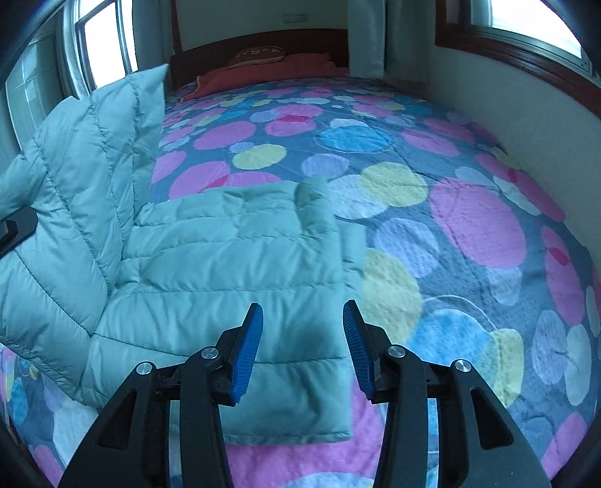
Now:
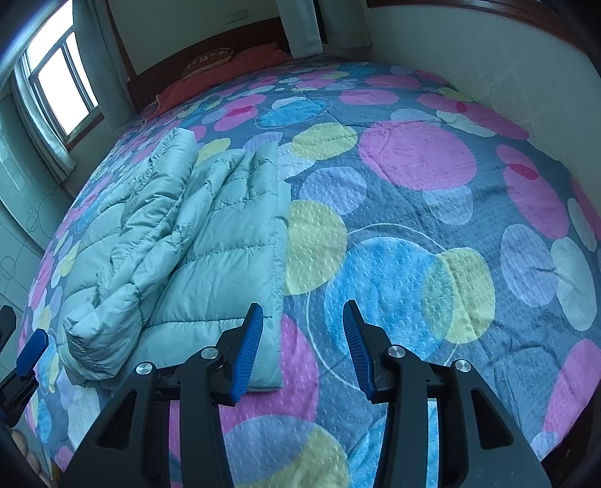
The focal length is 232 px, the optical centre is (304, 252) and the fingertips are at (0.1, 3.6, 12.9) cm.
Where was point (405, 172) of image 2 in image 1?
[471, 243]
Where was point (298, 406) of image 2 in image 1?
[358, 464]
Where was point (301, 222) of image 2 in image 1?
[377, 277]
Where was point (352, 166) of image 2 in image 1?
[426, 224]
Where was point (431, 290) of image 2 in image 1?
[483, 366]
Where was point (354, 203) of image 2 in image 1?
[428, 267]
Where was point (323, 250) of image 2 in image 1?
[399, 314]
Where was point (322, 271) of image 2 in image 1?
[395, 336]
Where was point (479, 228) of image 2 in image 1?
[523, 311]
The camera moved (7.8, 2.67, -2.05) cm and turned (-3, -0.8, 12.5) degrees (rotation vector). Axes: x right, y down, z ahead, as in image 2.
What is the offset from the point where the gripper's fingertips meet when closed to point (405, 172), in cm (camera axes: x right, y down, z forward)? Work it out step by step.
Match in image 1: (471, 243)
Lens distortion: too large to triangulate
Depth by eye ≈ 23.9 cm
Right of the camera ≈ 11.7 cm
Down from the camera ≈ -9.2 cm
From the fingertips = (right, down, depth) - fingertips = (11.7, -9.2, 23.9) - (0.1, 3.6, 12.9) = (11.6, -12.8, 11.0) cm
Between the fingers? no
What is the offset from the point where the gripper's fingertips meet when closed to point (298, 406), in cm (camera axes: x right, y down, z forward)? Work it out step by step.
Match in image 1: (358, 464)
Lens distortion: too large to triangulate
Depth by eye ≈ 13.8 cm
Right of the camera ≈ -0.4 cm
Down from the camera ≈ 11.0 cm
From the fingertips = (right, down, depth) - fingertips = (-0.4, 11.0, 13.8) - (0.1, 3.6, 12.9) = (-0.5, 7.4, 0.9) cm
Between the fingers? no
